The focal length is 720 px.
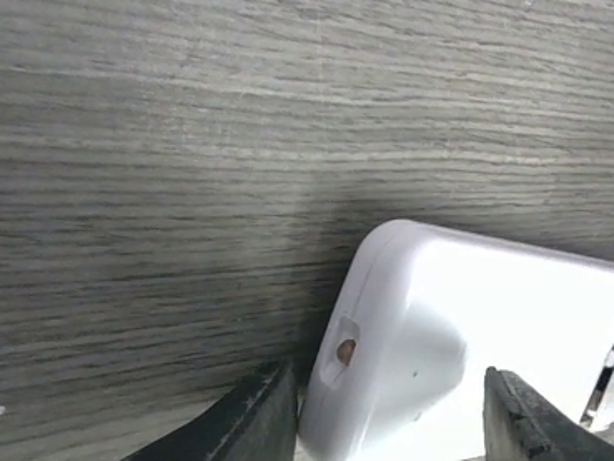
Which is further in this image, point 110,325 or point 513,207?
point 513,207

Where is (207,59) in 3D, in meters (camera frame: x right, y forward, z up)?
(-0.015, 0.118, 0.027)

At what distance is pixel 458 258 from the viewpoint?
0.140 m

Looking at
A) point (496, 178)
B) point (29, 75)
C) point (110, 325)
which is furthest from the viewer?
point (496, 178)

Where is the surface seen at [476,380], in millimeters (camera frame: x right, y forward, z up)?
(39, 159, -34)

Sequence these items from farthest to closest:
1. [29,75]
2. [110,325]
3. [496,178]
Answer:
1. [496,178]
2. [110,325]
3. [29,75]

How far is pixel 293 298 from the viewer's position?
146 mm

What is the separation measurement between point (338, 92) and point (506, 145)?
0.052 metres

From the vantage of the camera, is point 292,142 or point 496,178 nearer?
point 292,142

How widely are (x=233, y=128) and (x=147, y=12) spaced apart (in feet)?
0.076

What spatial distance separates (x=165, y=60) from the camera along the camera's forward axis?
11.5cm

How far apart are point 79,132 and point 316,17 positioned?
1.74 inches

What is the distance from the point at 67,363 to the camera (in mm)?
123

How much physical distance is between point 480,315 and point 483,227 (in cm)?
2.9

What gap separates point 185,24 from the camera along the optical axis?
0.115 metres

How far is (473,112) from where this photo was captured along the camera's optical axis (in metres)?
0.156

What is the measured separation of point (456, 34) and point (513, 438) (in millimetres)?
83

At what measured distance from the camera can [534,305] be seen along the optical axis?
162mm

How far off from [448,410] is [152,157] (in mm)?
84

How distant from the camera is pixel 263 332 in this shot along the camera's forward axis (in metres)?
0.145

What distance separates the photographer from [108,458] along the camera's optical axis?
13.4 centimetres

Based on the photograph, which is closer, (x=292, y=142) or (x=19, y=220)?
(x=19, y=220)

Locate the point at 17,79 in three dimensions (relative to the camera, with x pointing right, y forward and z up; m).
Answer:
(-0.039, 0.105, 0.020)
